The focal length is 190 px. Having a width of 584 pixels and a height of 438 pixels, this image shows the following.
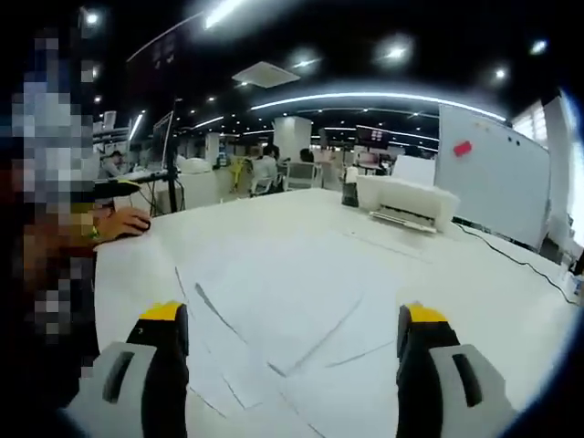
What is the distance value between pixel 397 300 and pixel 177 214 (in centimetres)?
65.2

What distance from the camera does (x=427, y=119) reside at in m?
3.693

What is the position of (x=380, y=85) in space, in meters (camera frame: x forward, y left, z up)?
(2.792, -1.718, 2.694)

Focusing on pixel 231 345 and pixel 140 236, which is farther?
pixel 140 236

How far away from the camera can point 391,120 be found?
4.589 meters

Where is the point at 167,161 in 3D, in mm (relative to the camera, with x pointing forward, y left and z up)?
(612, 490, 235)

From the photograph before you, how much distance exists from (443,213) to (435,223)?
60mm

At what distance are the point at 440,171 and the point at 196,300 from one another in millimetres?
1079

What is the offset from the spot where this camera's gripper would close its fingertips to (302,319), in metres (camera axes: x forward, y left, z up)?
(0.091, -0.001, -0.067)

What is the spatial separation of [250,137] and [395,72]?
4276 mm

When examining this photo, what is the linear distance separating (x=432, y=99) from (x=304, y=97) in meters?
2.900

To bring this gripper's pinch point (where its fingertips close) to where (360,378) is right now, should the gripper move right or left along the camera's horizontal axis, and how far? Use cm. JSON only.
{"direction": "right", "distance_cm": 5.6}

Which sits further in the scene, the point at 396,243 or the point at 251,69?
the point at 251,69

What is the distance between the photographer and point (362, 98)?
12.123 ft

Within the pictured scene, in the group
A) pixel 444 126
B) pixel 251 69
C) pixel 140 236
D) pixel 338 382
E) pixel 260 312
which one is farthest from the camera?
pixel 251 69

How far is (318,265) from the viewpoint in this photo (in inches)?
13.62

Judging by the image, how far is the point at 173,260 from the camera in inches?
12.34

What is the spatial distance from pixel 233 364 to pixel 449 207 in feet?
2.414

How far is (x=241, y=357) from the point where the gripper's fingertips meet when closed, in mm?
110

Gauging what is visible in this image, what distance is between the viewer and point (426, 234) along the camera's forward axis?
1.715 feet

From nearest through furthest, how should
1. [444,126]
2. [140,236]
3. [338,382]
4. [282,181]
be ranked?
1. [338,382]
2. [140,236]
3. [444,126]
4. [282,181]

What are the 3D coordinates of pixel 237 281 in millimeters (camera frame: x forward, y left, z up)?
(283, 86, -93)

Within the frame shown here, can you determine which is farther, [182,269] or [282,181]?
[282,181]

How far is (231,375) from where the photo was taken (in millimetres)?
134

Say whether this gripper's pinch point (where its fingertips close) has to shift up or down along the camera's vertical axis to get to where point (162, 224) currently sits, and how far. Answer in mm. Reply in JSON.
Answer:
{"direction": "up", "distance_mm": 47}

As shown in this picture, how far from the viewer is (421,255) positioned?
0.394 meters

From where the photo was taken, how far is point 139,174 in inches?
22.28
